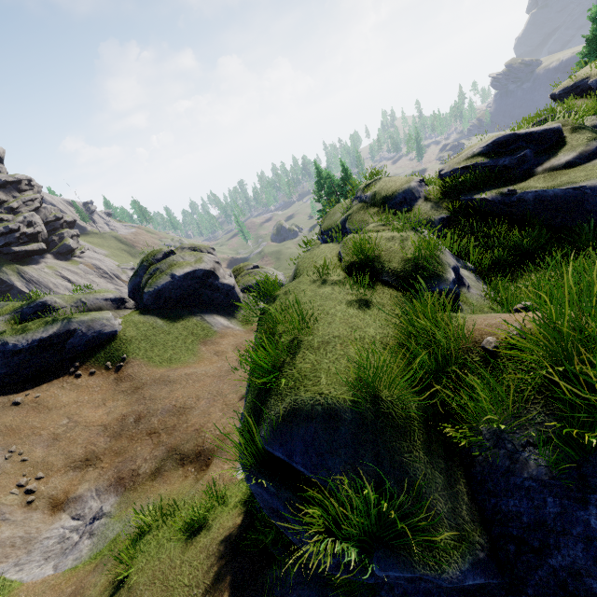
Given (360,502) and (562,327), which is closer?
(562,327)

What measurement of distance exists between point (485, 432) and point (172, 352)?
15348 millimetres

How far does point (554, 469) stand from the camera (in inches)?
107

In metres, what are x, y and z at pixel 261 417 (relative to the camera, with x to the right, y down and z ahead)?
(-0.50, 1.62, 4.05)

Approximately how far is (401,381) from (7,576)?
10.0m

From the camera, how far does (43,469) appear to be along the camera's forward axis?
9.82 metres

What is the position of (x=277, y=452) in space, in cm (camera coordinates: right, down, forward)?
(-26, 191, 369)

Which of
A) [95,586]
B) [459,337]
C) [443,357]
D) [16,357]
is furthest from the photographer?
[16,357]

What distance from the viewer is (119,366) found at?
14.3 meters

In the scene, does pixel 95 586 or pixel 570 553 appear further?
pixel 95 586

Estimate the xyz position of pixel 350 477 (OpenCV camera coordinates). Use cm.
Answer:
(56, 192, 321)

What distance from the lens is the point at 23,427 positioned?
438 inches

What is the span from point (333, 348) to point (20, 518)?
10769 mm

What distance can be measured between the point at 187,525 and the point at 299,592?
3.12 metres

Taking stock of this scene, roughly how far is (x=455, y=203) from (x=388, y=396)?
31.3ft

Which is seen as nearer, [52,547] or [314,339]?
[314,339]

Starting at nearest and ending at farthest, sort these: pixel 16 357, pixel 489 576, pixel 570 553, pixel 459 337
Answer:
pixel 570 553 → pixel 489 576 → pixel 459 337 → pixel 16 357

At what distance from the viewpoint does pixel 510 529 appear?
116 inches

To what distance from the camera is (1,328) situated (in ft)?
46.2

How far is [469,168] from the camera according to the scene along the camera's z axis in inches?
418

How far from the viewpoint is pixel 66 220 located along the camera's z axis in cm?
6012

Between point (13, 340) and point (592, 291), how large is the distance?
18591mm

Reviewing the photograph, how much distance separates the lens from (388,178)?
41.4ft
